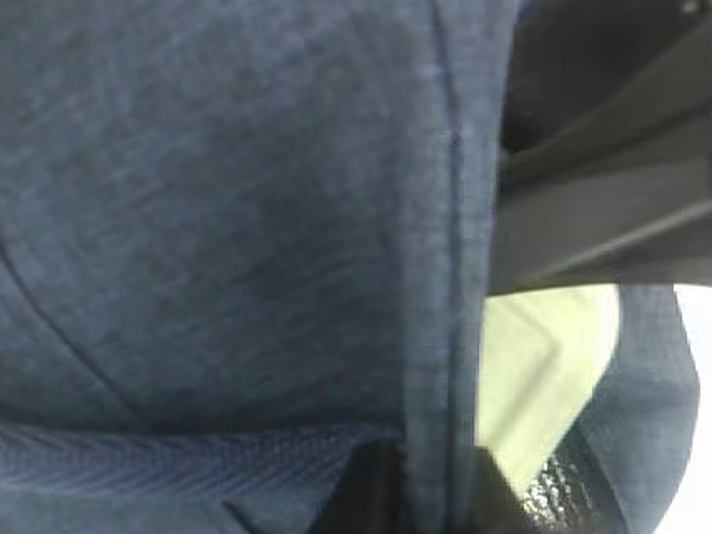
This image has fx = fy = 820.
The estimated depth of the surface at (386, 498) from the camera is 0.099 metres.
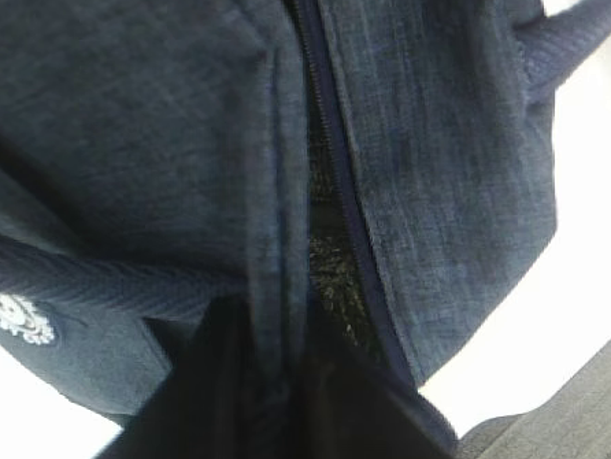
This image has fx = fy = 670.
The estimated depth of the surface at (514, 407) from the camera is 0.421 metres.
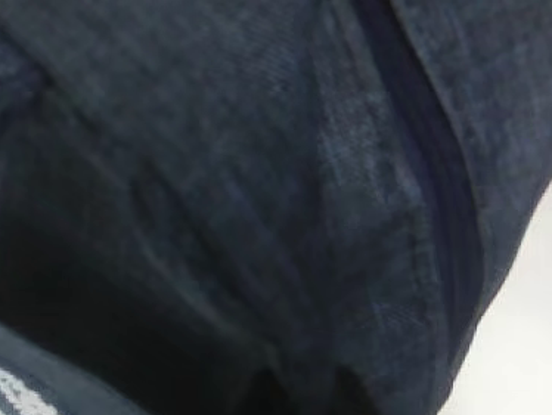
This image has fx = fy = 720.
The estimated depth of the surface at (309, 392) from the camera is 0.106 metres.
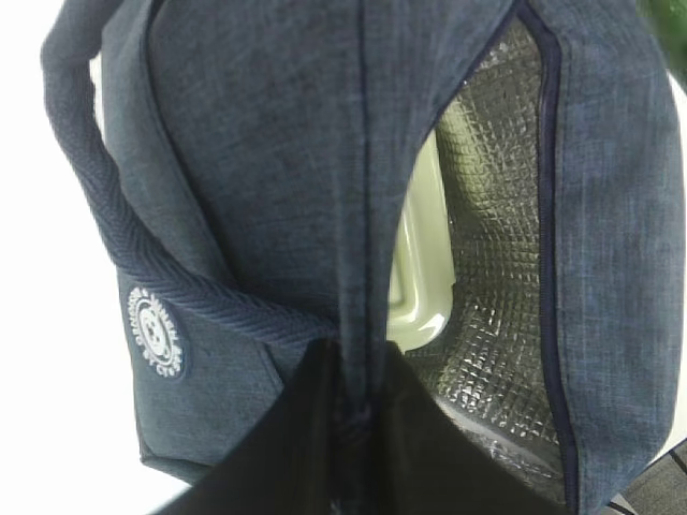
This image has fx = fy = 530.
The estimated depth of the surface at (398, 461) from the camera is 0.075 metres.
